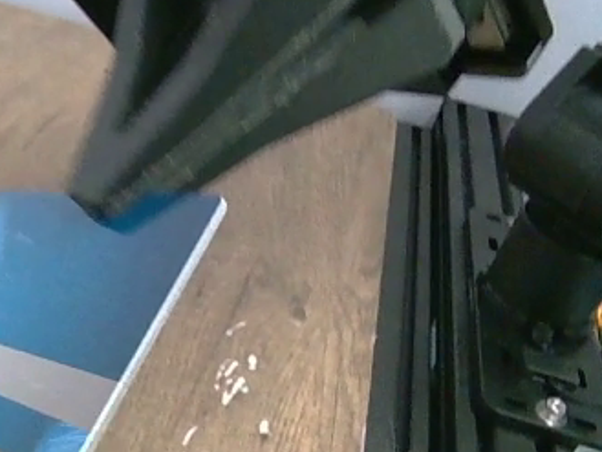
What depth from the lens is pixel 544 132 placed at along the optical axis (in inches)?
14.57

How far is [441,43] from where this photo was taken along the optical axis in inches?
5.97

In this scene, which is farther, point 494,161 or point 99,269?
point 494,161

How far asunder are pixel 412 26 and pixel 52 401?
98 mm

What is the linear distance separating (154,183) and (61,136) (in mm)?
388

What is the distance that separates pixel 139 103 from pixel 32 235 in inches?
1.40

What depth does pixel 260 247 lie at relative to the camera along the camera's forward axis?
1.458 ft

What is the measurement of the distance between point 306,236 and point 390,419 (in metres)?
0.15

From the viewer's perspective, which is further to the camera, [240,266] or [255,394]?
[240,266]

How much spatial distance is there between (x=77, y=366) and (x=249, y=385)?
0.791 ft

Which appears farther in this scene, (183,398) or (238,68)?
(183,398)

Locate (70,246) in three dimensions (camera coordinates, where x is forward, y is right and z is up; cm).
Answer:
(13.6, -4.5, -0.4)

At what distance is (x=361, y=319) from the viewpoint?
41.3cm

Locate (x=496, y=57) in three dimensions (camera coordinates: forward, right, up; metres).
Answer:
(0.179, 0.046, 0.040)

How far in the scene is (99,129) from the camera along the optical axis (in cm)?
14.1

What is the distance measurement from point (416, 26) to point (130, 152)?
0.06 metres

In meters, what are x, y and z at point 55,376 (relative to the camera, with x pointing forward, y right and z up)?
(0.116, -0.041, -0.025)

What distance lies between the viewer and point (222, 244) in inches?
17.15

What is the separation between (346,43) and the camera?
0.464 feet

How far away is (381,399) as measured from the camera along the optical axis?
367mm

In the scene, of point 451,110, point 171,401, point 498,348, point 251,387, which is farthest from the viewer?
point 451,110

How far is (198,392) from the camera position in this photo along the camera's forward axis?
336 millimetres

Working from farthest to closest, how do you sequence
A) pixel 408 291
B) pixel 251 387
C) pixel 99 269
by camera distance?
pixel 408 291, pixel 251 387, pixel 99 269
